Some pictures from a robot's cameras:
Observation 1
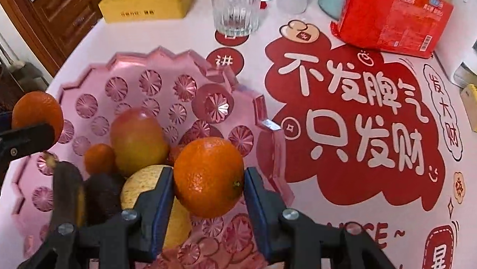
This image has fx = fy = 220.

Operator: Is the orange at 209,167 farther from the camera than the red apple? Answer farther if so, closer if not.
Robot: Closer
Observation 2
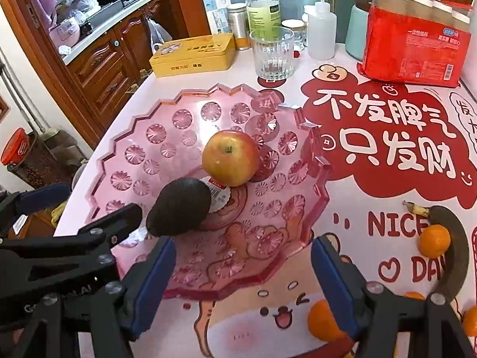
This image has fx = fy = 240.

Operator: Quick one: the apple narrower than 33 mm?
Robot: No
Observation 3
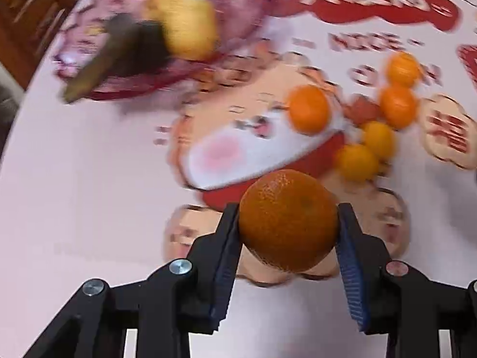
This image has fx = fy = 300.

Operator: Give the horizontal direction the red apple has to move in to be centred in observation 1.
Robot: Right
